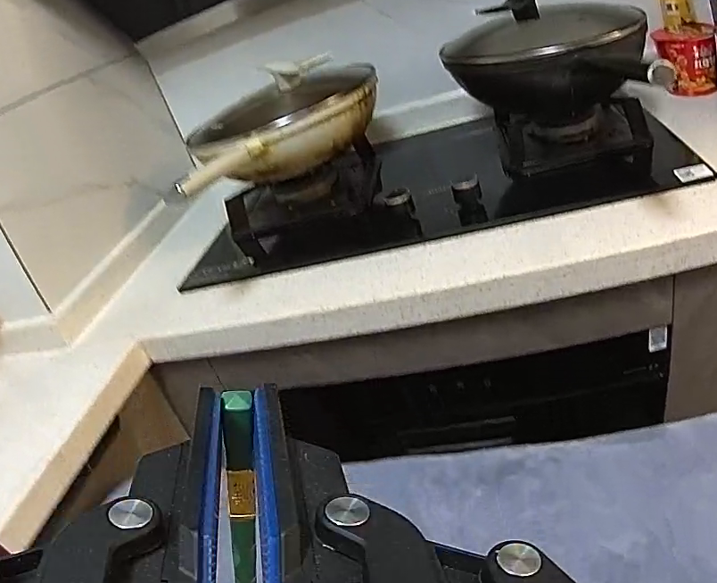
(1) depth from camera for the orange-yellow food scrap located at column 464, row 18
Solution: I can't spot any orange-yellow food scrap.
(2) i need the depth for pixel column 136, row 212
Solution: That's 95.4 centimeters.
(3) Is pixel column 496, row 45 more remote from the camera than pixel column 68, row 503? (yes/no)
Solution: yes
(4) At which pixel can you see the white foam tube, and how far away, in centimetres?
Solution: The camera can't see the white foam tube from here.
